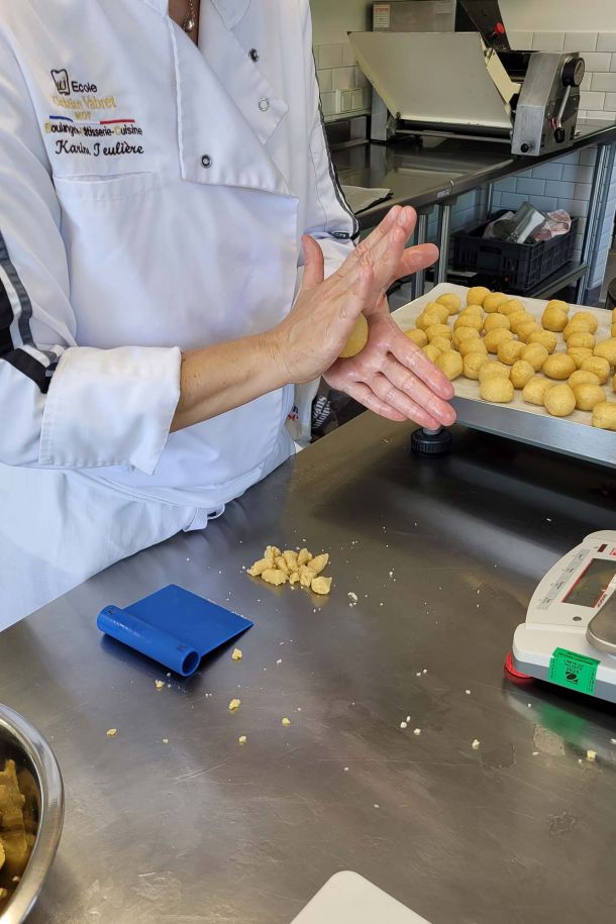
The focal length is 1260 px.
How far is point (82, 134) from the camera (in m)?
1.78
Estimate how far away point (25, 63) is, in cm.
170.3
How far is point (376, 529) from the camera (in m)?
2.02
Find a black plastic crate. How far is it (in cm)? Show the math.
Location: (512, 255)
Endpoints: (453, 253), (570, 258)
Apparent size = √((570 - 453)² + (258 - 253)²) = 117 px
Real size ≈ 45.0 cm
Depth = focal length · real size / apparent size = 1260 · 45.0 / 117 = 484.6 cm
